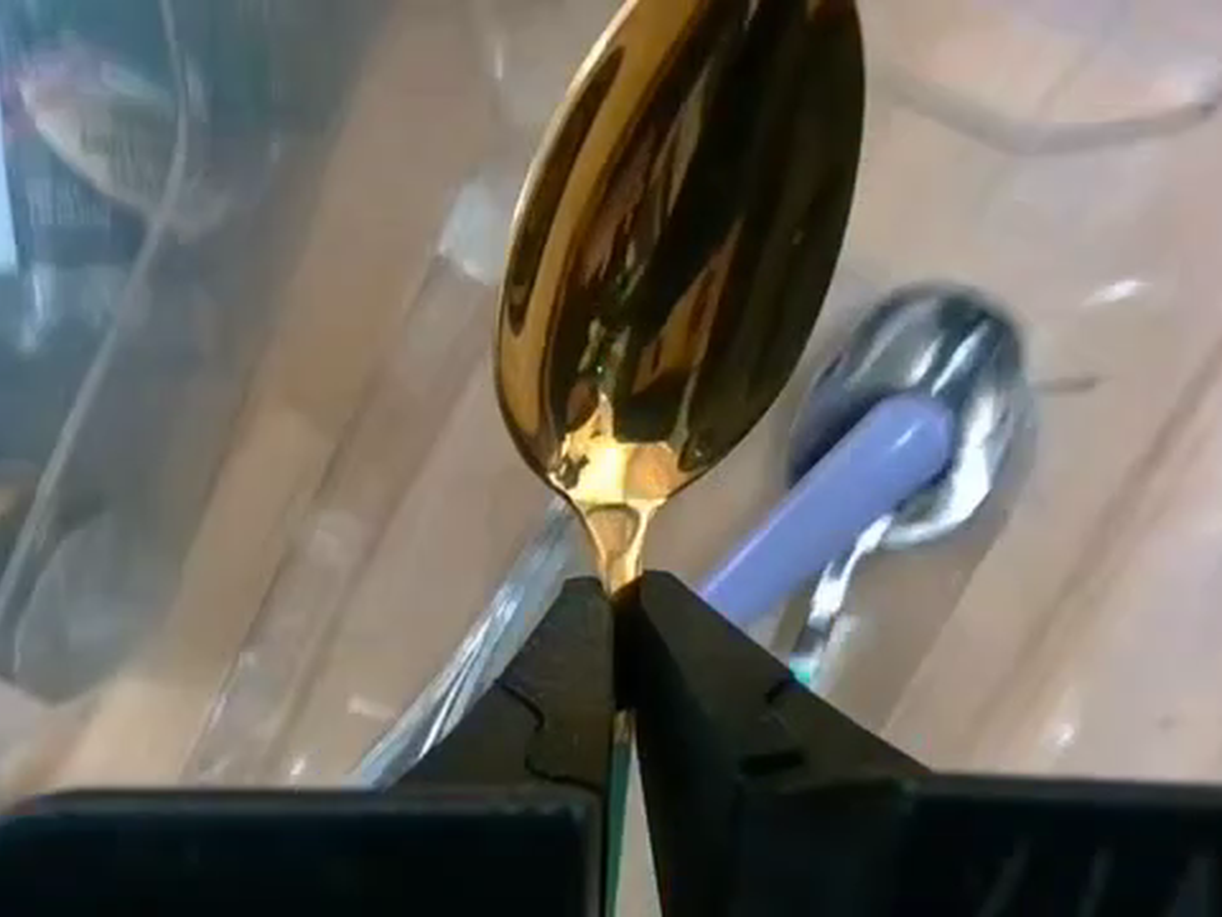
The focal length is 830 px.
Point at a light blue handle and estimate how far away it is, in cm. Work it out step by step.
Pixel: (889, 457)
Edge pixels: (802, 478), (857, 538)
Span in pixels = √((857 - 802)² + (538 - 478)²) = 81 px
Real span ≈ 1.7 cm
Distance = focal length · real span / span in pixels = 830 · 1.7 / 81 = 17.4 cm
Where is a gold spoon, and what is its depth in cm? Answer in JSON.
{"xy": [686, 205], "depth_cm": 9.3}
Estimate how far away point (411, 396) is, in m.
0.202
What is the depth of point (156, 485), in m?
0.204
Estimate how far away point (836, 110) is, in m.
0.095
